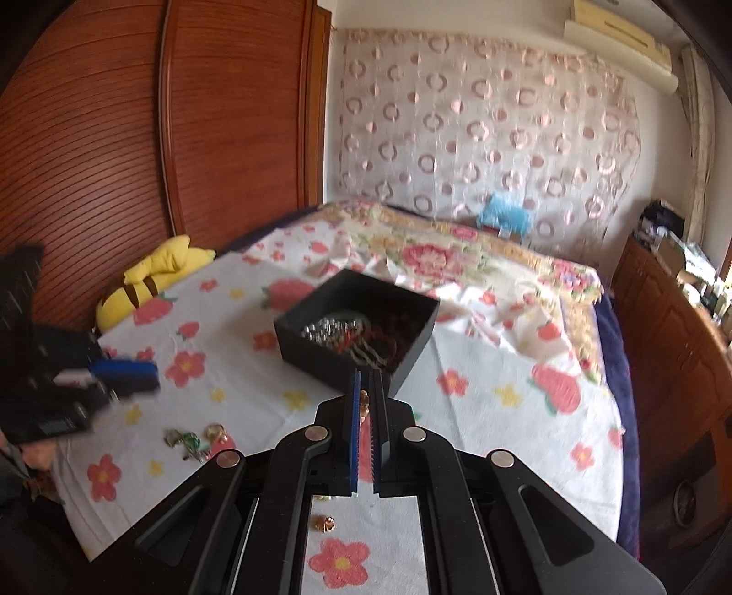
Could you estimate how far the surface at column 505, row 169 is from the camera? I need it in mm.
Its depth is about 1602 millimetres.
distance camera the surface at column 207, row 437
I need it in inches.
Estimated at 8.4 inches.
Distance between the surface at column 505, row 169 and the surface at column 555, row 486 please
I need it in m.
Roughly 1.981 metres.
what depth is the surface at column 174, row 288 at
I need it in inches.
Its depth is about 15.6 inches.
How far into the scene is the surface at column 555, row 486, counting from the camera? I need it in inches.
It's about 7.0 inches away.
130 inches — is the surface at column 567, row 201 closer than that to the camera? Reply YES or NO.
YES.
